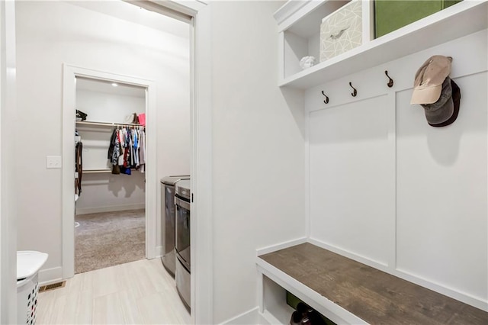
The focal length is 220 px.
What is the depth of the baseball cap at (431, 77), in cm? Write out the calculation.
Edges: (441, 55), (419, 104)
Real size ≈ 24.9 cm
Size in the image = sqrt((441 - 419)^2 + (104 - 55)^2) = 54 px
Depth = focal length * real size / size in the image = 220 * 24.9 / 54 = 101.4 cm
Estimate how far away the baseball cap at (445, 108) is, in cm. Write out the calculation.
Edges: (460, 88), (428, 123)
Real size ≈ 22.5 cm
Size in the image = sqrt((460 - 428)^2 + (123 - 88)^2) = 47 px
Depth = focal length * real size / size in the image = 220 * 22.5 / 47 = 105.3 cm
